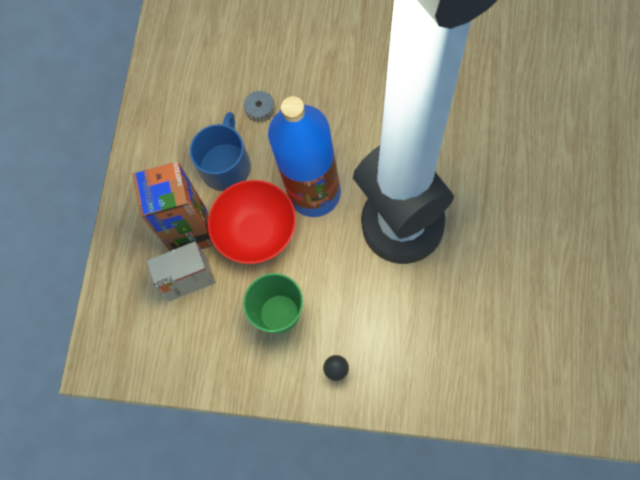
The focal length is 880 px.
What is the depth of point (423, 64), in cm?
90.2
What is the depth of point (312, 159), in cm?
123.6
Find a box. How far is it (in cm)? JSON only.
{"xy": [172, 206], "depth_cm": 126.2}
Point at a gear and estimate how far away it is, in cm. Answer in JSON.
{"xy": [259, 106], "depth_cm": 152.1}
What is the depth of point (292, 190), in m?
1.355
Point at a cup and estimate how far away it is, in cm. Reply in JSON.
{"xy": [273, 303], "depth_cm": 140.5}
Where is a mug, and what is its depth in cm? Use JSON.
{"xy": [220, 155], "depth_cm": 149.5}
